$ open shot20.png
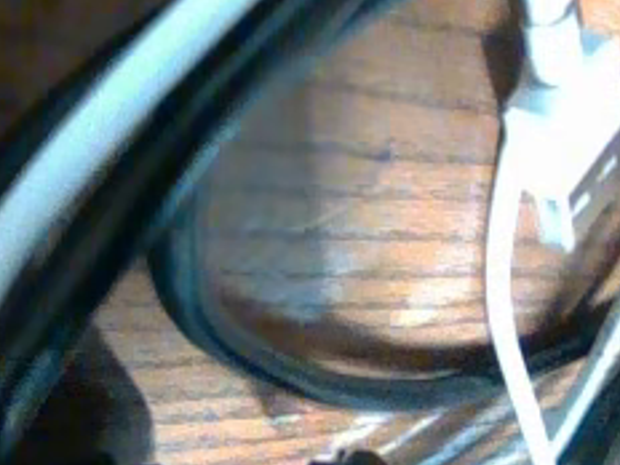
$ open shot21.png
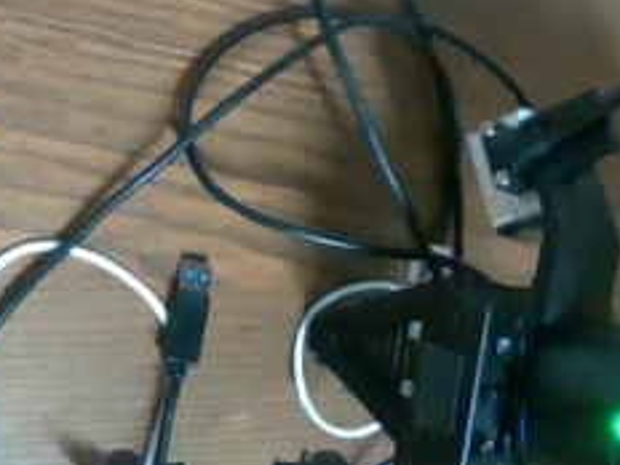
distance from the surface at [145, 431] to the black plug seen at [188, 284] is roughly 5.9 cm
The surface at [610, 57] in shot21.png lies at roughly 48.5 cm from the camera.
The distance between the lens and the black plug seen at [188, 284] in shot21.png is 33.9 cm.
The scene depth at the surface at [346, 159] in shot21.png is 38.5 cm.
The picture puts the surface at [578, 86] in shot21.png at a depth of 47.1 cm.
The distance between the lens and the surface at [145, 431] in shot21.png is 33.5 cm.
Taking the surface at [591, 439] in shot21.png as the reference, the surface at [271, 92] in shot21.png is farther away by 9.1 cm.
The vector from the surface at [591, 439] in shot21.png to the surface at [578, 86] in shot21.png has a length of 25.0 cm.
